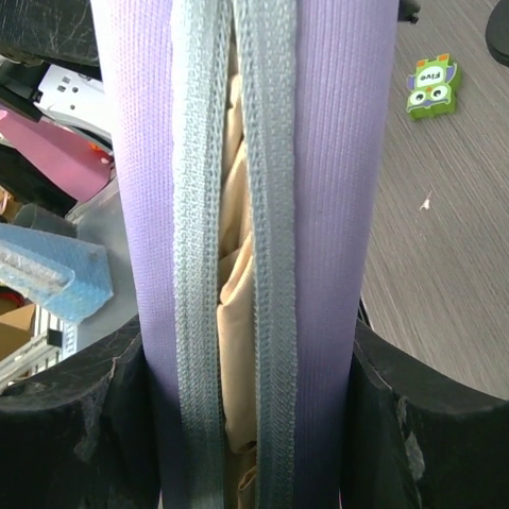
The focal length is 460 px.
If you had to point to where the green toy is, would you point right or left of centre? right
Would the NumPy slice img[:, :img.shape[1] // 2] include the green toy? no
